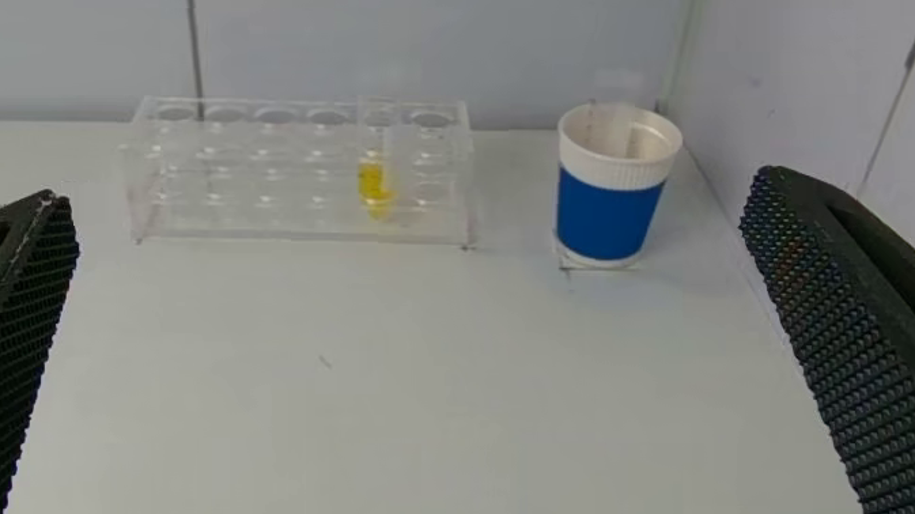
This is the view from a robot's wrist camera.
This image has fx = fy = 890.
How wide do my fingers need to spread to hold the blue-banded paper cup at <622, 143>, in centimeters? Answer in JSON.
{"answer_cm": 6.3}
